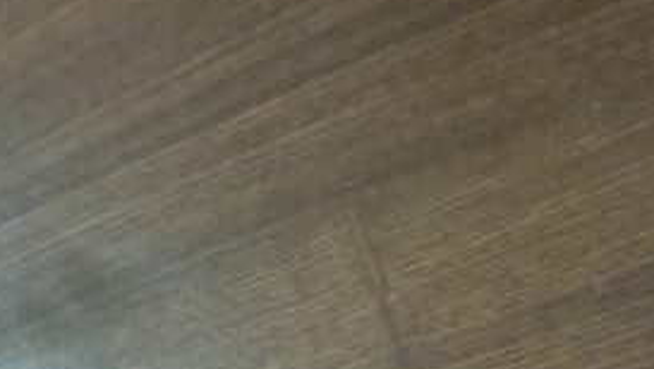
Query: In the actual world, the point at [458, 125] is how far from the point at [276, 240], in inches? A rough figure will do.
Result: 3
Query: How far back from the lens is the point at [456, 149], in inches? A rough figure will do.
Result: 10
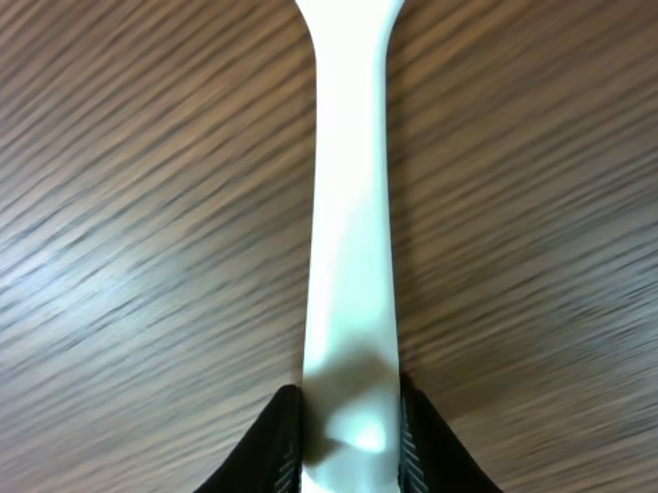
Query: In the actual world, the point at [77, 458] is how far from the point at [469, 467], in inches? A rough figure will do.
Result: 4
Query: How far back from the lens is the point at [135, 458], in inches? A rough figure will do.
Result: 4
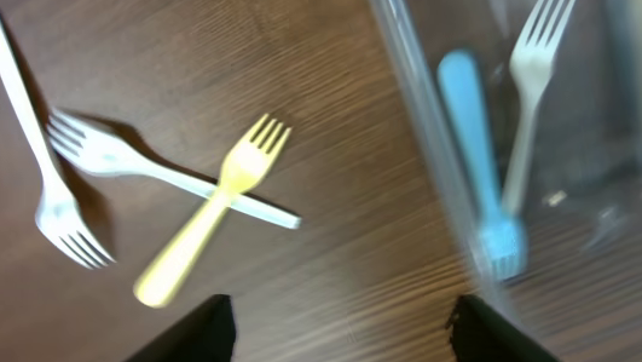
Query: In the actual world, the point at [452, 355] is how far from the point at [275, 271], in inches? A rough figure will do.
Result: 6
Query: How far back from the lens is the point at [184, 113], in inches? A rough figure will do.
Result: 10
